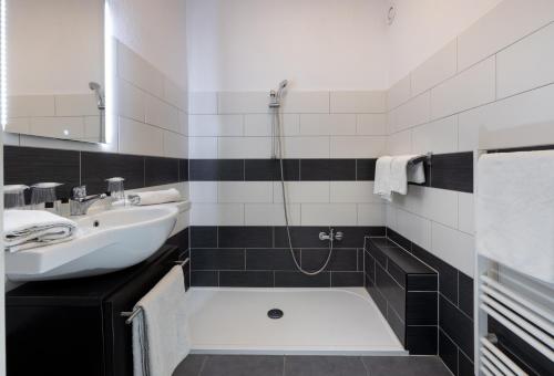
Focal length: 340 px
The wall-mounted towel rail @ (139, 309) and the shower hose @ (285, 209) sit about 1.53 m from each other.
